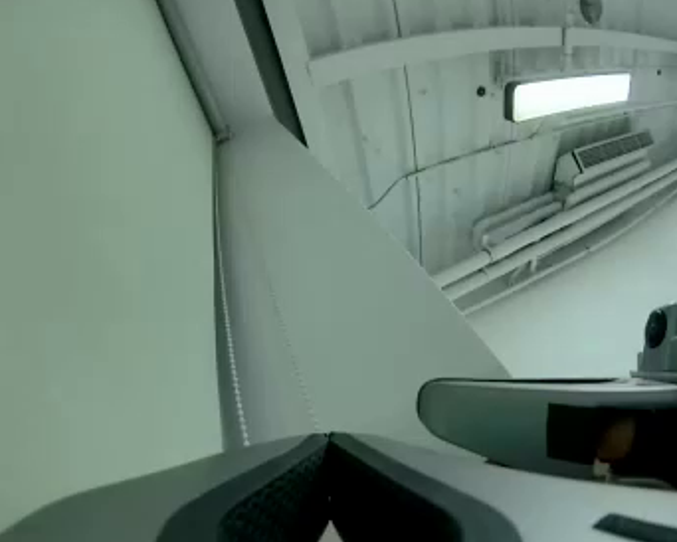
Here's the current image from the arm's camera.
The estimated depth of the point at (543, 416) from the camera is 8.4 centimetres.
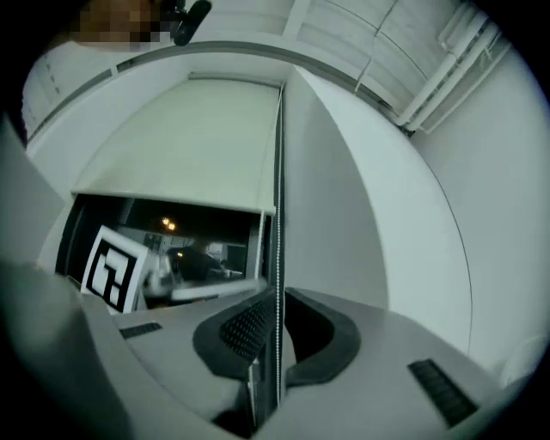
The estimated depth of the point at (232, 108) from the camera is 47.2 centimetres.
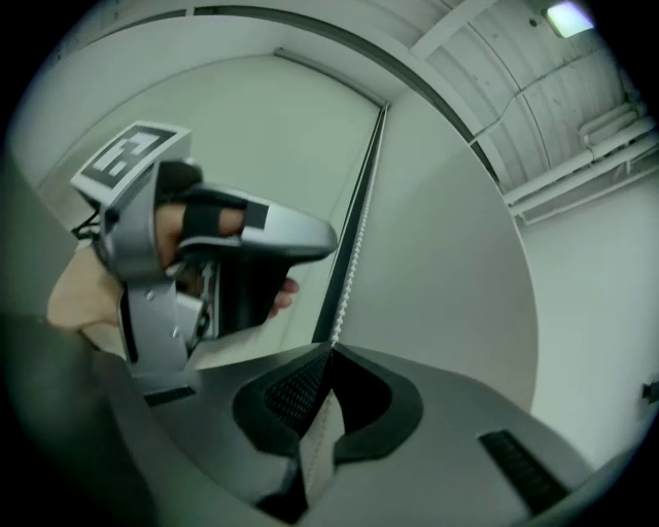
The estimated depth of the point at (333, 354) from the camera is 9.7 centimetres.
